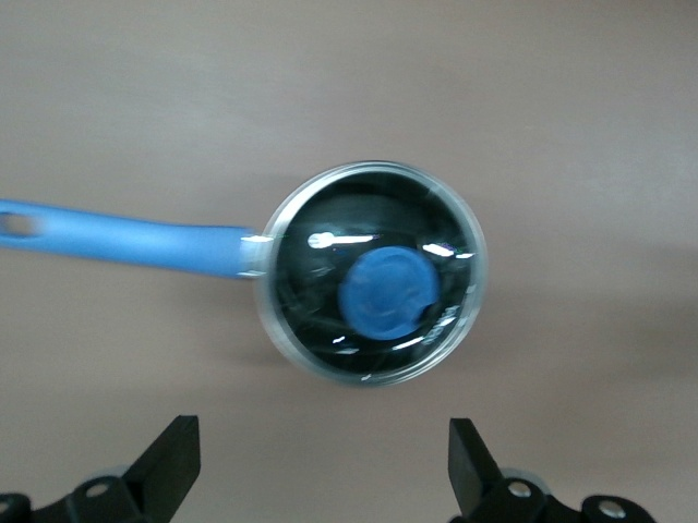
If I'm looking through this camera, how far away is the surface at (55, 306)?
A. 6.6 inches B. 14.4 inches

B. 14.4 inches

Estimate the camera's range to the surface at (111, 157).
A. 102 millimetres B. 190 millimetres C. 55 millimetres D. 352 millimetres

D. 352 millimetres

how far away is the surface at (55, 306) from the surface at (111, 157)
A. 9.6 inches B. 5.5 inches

B. 5.5 inches

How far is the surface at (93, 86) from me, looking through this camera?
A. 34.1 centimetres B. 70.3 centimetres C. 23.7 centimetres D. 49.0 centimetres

A. 34.1 centimetres

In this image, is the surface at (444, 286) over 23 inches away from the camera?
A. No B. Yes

A. No

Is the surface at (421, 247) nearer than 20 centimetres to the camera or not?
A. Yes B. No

B. No

